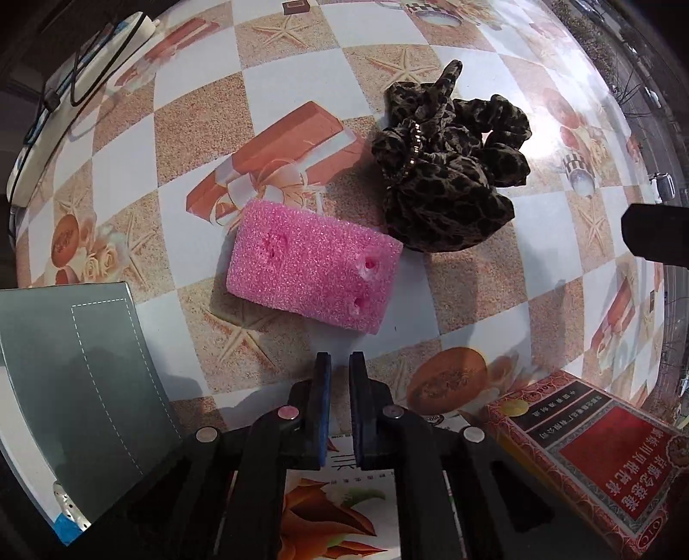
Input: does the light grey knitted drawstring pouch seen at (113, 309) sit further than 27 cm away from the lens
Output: No light grey knitted drawstring pouch visible
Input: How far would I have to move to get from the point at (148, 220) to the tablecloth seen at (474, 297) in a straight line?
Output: 18.2 cm
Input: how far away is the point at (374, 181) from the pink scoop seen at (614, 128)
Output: Can't see any pink scoop
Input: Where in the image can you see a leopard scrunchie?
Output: (448, 172)
